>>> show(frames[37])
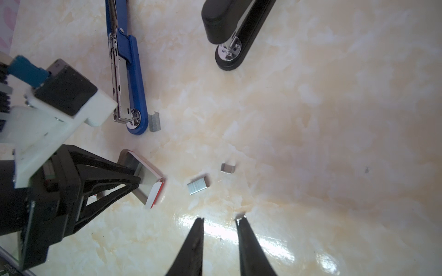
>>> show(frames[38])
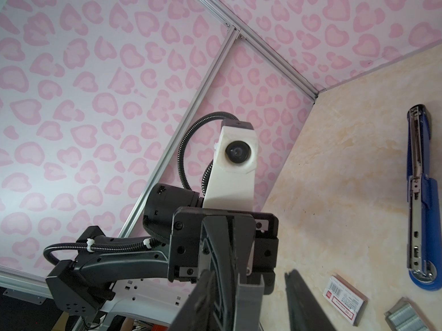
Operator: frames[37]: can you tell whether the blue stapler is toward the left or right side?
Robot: Left.
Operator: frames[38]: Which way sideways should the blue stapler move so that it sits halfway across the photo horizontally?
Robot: Left.
